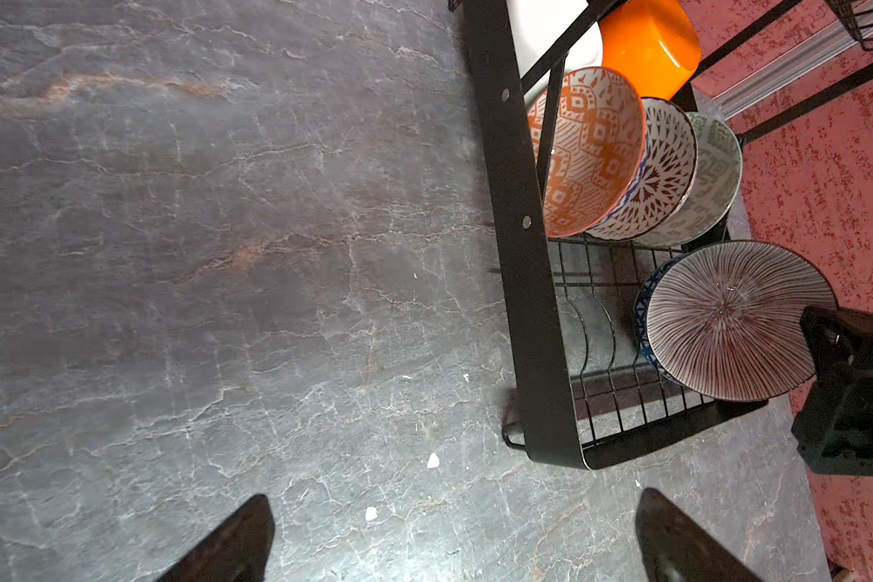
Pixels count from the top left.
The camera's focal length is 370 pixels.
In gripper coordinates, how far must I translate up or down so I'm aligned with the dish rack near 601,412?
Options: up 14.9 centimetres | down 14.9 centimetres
down 14.9 centimetres
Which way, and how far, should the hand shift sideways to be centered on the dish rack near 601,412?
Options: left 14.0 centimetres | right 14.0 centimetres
right 14.0 centimetres
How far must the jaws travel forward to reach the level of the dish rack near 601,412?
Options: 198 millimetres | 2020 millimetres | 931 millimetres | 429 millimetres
198 millimetres
